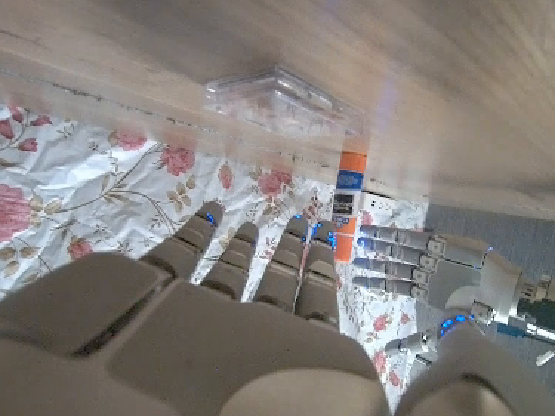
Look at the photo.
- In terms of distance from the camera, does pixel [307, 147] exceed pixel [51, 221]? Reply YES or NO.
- NO
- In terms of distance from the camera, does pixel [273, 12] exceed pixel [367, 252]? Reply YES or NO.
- NO
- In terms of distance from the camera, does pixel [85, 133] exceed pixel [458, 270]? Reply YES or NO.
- YES
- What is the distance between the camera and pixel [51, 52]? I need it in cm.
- 20.6 cm
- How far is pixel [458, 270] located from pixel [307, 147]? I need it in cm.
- 22.3 cm
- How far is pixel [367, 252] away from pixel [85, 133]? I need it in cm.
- 47.0 cm
